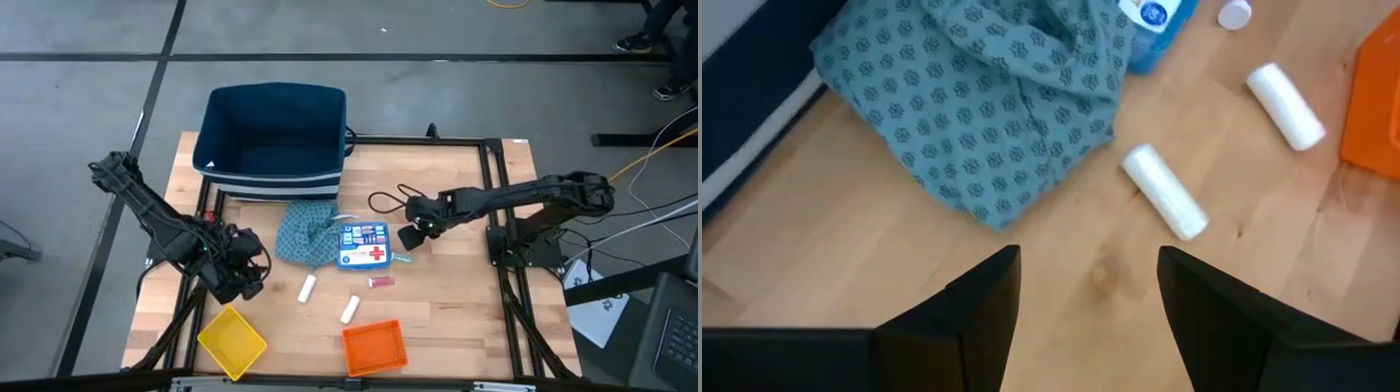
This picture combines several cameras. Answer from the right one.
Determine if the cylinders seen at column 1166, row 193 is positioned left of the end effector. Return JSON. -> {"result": false}
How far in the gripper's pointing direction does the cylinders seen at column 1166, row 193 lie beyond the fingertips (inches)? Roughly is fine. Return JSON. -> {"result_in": 6}
